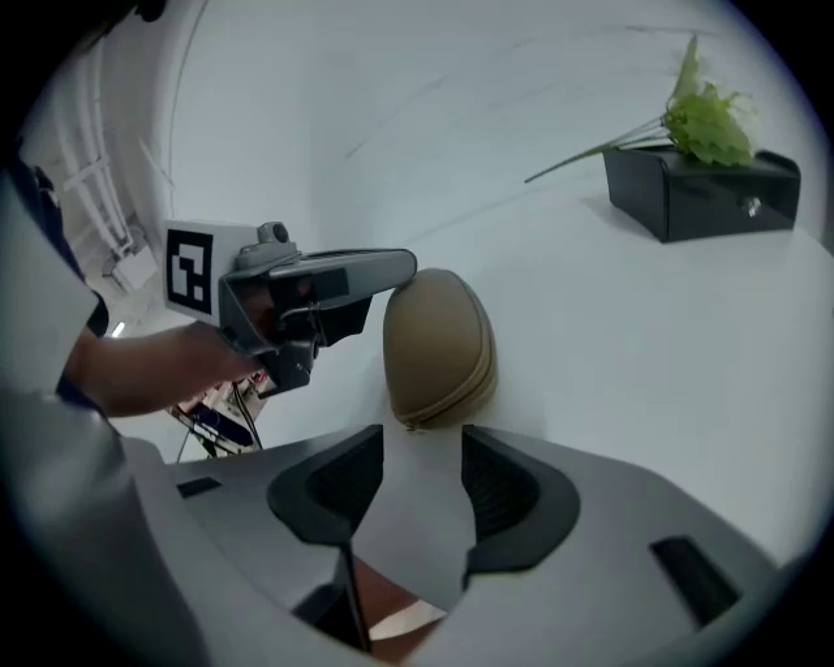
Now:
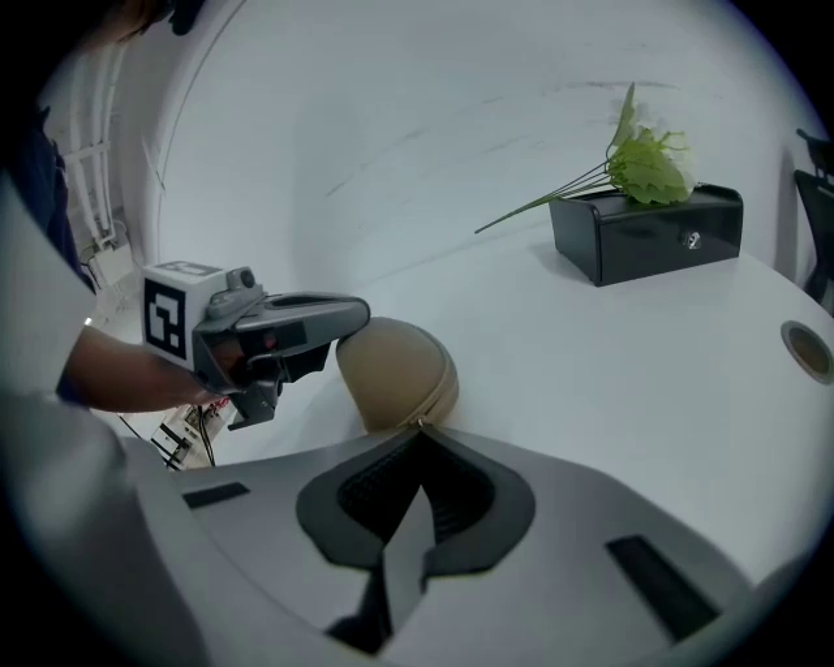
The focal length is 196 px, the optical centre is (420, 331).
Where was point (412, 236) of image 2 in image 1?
[446, 192]
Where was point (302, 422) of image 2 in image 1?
[353, 392]
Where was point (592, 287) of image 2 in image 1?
[656, 244]
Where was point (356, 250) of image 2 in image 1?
[385, 212]
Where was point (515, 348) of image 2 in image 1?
[590, 306]
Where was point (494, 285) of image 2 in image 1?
[551, 240]
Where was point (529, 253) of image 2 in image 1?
[583, 206]
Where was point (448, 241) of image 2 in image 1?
[487, 196]
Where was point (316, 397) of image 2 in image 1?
[364, 366]
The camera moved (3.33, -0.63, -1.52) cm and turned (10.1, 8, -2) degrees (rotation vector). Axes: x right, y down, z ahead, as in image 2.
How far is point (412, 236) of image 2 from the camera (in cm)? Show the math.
Match in image 1: (446, 192)
Lens distortion: too large to triangulate
Depth by eye ≈ 50.7 cm
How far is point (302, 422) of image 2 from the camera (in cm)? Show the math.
Match in image 1: (353, 392)
Lens distortion: too large to triangulate
Depth by eye ≈ 22.2 cm
